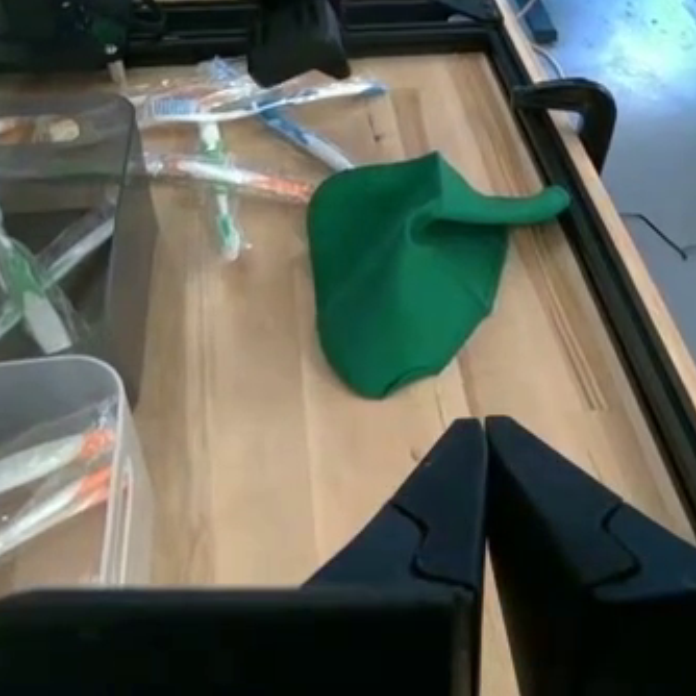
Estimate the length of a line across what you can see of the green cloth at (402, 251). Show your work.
Physical span ≈ 14.1 cm
Endpoints: (326, 357), (458, 175)
Span in pixels = sqrt((458 - 326)^2 + (357 - 175)^2) = 225 px
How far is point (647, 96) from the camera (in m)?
2.28
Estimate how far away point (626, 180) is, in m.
1.96
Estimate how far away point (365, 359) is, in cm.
37.4
